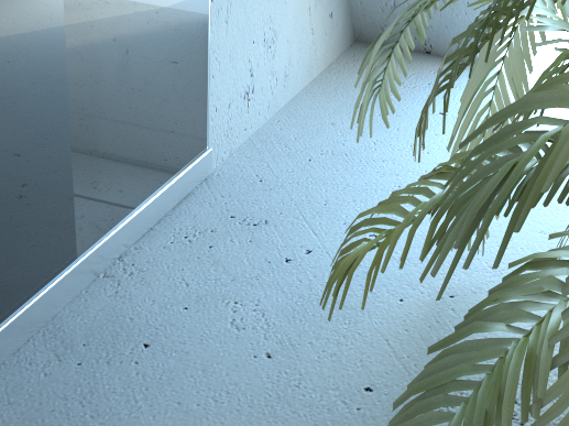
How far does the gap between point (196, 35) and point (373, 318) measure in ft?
2.10

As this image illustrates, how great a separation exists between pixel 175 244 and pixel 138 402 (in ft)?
1.44

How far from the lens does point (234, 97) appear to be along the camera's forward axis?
2081 mm

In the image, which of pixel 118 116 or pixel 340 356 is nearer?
pixel 340 356

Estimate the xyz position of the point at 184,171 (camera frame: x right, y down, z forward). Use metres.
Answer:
(-0.19, -0.08, 1.91)

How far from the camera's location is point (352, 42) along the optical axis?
285 centimetres

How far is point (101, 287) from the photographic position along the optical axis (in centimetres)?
164

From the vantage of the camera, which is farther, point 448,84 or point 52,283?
point 52,283

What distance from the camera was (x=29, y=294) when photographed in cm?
149

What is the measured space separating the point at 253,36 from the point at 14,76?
2.79ft

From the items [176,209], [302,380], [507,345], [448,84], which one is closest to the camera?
[507,345]

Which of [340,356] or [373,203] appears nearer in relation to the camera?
[340,356]

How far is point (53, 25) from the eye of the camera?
1.39 m

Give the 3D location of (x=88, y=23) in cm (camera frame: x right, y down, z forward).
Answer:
(-29, -28, 147)

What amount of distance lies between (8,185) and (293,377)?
1.60ft

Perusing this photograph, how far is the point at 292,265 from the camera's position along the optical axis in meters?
1.73

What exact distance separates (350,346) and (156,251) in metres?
0.42

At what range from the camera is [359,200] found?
1.96 m

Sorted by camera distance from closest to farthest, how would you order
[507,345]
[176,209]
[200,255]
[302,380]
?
[507,345] → [302,380] → [200,255] → [176,209]

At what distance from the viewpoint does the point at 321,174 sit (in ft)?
6.76

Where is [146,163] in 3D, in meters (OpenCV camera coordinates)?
(-0.24, -0.09, 1.76)

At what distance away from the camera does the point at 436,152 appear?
2.19 meters

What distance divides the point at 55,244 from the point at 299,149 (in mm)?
775
